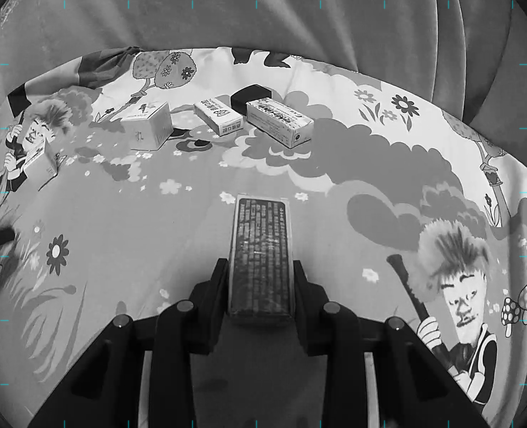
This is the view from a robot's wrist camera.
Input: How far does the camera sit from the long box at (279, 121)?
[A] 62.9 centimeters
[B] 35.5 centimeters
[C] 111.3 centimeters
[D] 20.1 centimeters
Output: [D] 20.1 centimeters
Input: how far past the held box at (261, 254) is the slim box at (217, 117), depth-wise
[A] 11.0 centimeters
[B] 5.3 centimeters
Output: [A] 11.0 centimeters
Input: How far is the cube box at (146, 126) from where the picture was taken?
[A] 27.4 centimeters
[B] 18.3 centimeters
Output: [B] 18.3 centimeters
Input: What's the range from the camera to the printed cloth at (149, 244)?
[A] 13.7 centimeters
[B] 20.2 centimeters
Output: [A] 13.7 centimeters
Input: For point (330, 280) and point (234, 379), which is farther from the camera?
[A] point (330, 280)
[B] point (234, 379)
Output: [A] point (330, 280)
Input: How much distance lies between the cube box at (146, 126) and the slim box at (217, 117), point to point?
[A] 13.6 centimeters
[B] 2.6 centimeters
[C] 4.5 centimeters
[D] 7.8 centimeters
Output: [D] 7.8 centimeters
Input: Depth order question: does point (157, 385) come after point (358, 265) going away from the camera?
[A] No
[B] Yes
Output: [A] No
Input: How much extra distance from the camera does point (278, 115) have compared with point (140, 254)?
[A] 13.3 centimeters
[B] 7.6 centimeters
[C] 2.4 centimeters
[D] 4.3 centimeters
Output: [B] 7.6 centimeters
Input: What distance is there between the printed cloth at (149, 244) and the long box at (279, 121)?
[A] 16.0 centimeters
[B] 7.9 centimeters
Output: [A] 16.0 centimeters
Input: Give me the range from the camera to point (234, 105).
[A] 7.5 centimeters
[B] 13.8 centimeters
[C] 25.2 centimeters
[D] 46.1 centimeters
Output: [C] 25.2 centimeters
